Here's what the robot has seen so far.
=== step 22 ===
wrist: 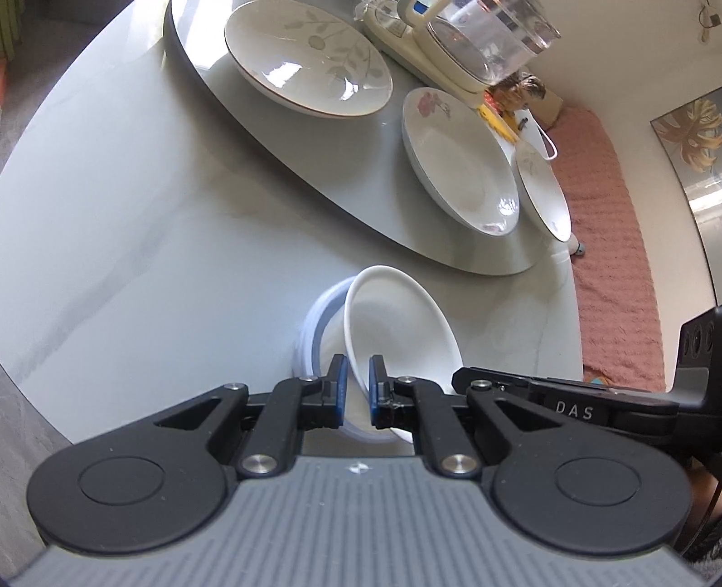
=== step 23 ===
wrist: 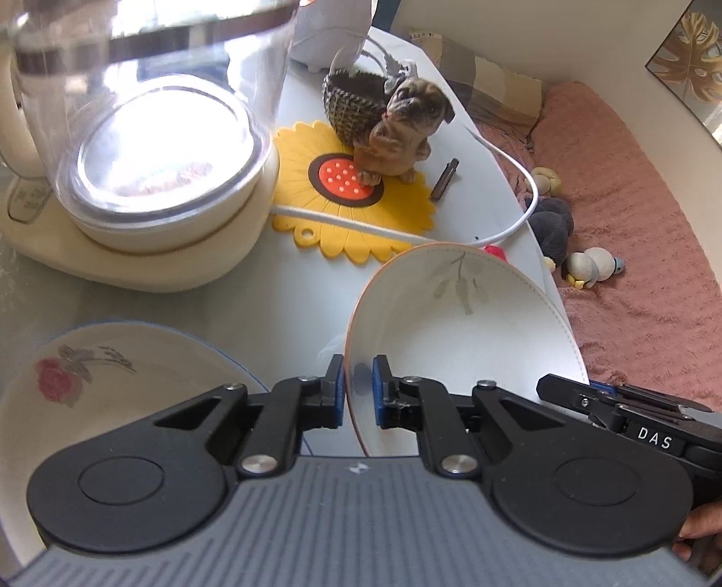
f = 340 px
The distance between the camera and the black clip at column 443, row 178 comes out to 34.9 cm.
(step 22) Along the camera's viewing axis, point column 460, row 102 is 39.8 cm out.
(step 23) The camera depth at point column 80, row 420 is 13.9 cm.
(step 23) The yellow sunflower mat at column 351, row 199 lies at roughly 29.2 cm from the camera.
